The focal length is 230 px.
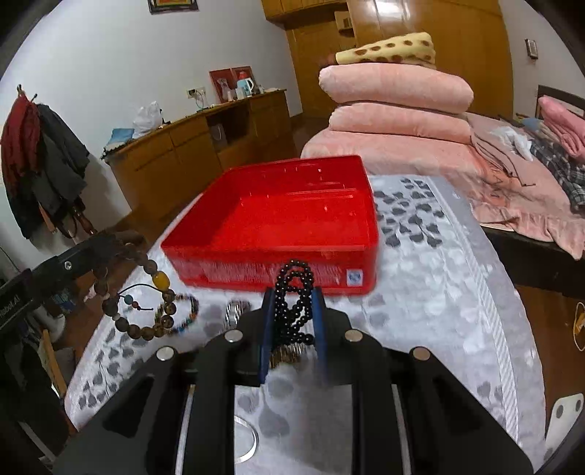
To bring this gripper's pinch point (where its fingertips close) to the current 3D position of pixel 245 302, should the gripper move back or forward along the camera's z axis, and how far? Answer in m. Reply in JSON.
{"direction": "forward", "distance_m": 0.100}

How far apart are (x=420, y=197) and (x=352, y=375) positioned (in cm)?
35.3

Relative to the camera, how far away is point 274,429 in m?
0.132

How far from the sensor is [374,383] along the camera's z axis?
0.179 feet

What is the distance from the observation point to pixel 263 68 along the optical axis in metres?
2.551

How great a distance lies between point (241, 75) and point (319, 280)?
3.021m

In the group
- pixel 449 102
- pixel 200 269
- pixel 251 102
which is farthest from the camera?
pixel 251 102

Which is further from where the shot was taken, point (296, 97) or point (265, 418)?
point (296, 97)

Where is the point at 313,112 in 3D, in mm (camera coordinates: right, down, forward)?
(358, -2310, 3600)

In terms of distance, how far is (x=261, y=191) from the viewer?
42.0cm

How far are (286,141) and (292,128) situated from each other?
2.326 feet

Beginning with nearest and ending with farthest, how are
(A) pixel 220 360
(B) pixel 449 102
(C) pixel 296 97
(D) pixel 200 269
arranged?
(A) pixel 220 360 → (D) pixel 200 269 → (B) pixel 449 102 → (C) pixel 296 97

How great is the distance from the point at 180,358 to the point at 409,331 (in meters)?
0.190

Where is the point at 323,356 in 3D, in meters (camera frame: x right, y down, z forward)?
(0.011, 0.043, 0.074)

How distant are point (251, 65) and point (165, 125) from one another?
186.7 centimetres

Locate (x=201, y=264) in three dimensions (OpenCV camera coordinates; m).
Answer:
(-0.102, 0.027, 0.234)

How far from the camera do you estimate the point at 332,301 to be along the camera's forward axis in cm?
22.2

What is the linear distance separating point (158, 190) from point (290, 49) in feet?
11.418

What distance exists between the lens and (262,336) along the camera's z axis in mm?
81

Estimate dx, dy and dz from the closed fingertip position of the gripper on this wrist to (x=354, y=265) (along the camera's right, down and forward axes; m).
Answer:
(0.053, -0.014, 0.064)

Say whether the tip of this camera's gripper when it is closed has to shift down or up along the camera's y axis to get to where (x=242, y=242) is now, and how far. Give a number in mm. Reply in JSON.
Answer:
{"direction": "up", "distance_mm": 32}

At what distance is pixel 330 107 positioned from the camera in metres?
3.371

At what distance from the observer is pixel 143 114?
3.865 feet

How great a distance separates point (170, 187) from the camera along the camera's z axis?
1.468 meters

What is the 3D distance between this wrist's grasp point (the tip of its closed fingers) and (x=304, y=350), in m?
0.085

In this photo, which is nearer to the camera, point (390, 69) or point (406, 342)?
point (406, 342)

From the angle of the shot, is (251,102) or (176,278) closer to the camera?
(176,278)
